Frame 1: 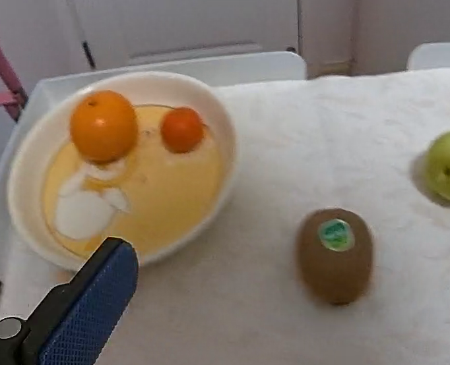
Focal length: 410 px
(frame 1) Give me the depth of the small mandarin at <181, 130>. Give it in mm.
322mm

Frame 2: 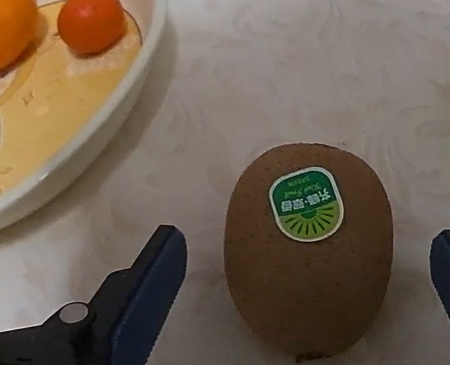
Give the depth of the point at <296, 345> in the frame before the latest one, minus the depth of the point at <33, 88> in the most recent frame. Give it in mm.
37mm

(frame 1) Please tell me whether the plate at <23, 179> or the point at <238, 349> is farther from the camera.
the plate at <23, 179>

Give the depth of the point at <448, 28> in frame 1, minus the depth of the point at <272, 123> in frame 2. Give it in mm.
413mm

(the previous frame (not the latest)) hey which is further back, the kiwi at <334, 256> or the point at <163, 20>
the point at <163, 20>

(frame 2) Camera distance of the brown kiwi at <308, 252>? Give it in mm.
97mm

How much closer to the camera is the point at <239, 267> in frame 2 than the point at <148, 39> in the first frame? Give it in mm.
1205mm

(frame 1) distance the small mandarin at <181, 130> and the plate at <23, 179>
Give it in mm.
145mm

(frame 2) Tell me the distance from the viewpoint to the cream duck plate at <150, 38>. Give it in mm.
156mm

